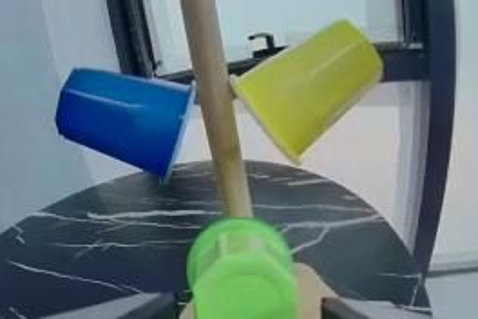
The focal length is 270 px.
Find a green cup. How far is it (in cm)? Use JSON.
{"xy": [241, 285], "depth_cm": 11.1}
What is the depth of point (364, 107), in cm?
79.6
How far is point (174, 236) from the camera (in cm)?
41.6
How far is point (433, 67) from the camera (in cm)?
62.1
